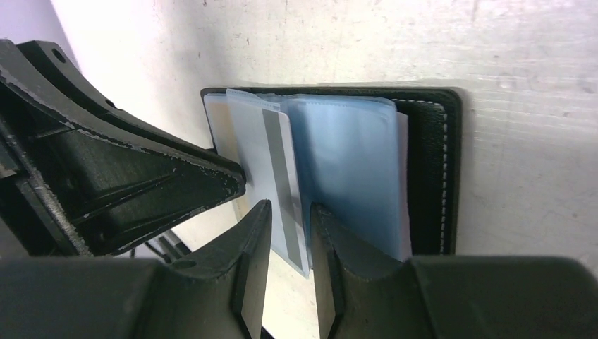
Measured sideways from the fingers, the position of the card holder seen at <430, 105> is 41 mm to the right.
